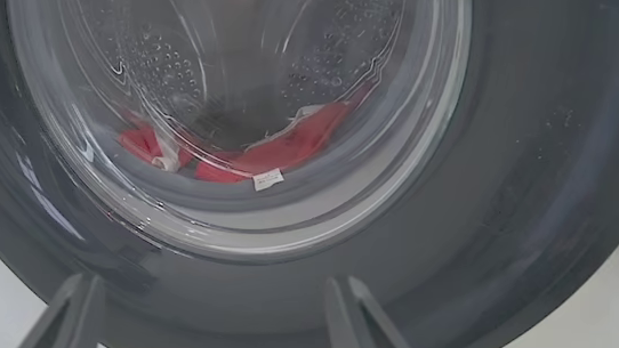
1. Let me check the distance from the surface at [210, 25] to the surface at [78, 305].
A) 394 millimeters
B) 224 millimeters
A) 394 millimeters
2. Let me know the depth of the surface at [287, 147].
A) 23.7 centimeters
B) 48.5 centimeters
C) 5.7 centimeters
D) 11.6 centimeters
B) 48.5 centimeters
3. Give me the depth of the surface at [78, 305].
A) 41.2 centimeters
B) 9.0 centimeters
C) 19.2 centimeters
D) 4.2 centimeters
B) 9.0 centimeters
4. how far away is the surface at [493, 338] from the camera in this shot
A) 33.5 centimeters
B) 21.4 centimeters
A) 33.5 centimeters
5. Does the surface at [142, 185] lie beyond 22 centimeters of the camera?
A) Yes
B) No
A) Yes
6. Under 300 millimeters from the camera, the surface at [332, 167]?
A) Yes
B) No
B) No
